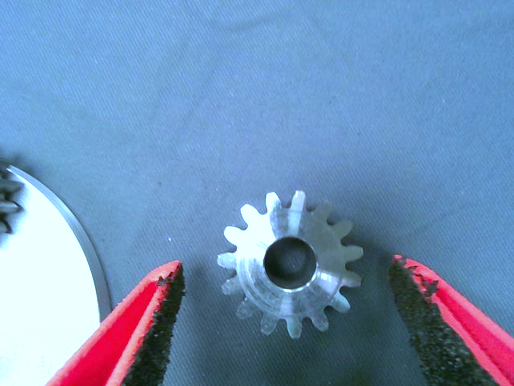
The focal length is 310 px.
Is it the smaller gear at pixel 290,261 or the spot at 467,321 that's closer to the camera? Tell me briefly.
Should be the spot at 467,321.

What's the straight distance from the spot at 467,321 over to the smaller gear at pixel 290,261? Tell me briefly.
Roughly 5.3 cm.

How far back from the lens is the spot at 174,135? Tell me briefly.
Somewhere near 11.4 cm.

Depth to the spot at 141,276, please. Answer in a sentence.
That's 11.1 cm.

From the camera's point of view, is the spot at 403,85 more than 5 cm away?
Yes.

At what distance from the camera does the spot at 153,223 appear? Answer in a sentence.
It's 11.2 cm away.

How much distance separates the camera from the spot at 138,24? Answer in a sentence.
The camera is 11.8 cm from the spot at 138,24.

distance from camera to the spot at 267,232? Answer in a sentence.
The camera is 10.3 cm from the spot at 267,232.

